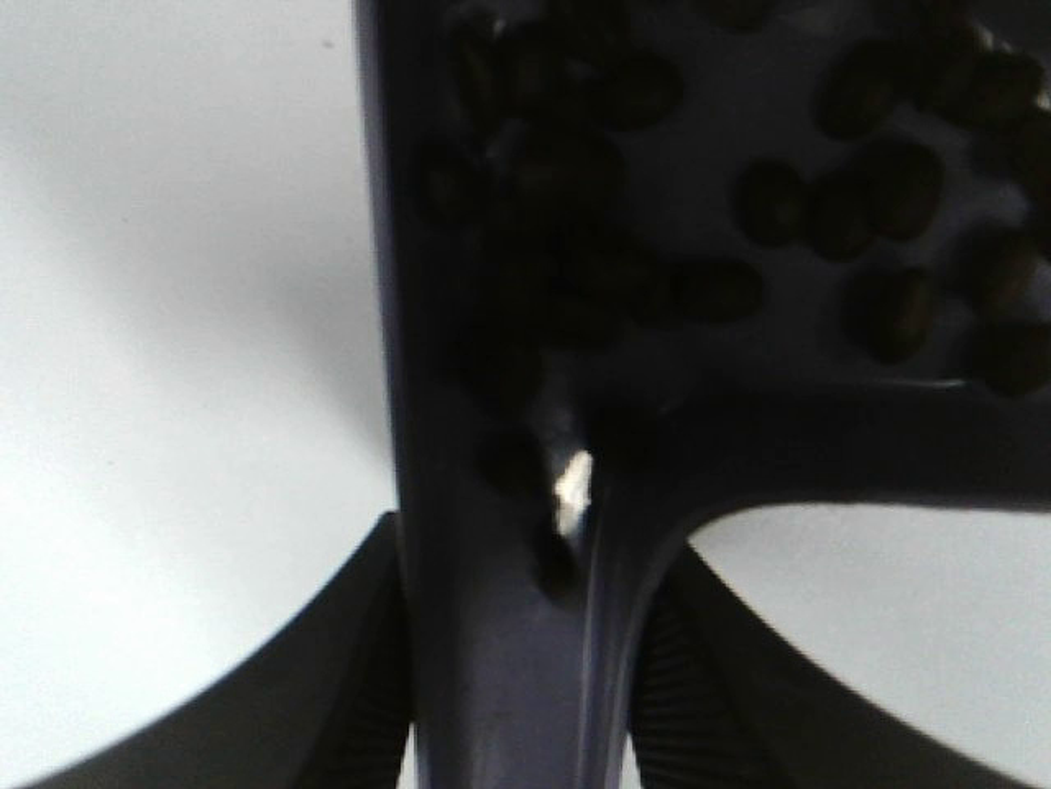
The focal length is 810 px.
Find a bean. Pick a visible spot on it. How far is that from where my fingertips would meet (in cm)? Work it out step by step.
Where the fingertips would meet: at (521, 571), depth ≈ 12.1 cm
Bean: at (772, 189), depth ≈ 12.0 cm
Forward = object depth − fingertip depth = 12.0 − 12.1 = -0.1 cm
Right of the fingertips ≈ 3.7 cm
Down from the fingertips ≈ -5.7 cm
Straight-line distance = √(forward² + right² + down²) = √((-0.1)² + 3.7² + (-5.7)²) = 6.8 cm
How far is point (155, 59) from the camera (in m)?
0.107
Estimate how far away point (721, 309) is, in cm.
12.7
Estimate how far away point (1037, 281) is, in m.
0.120
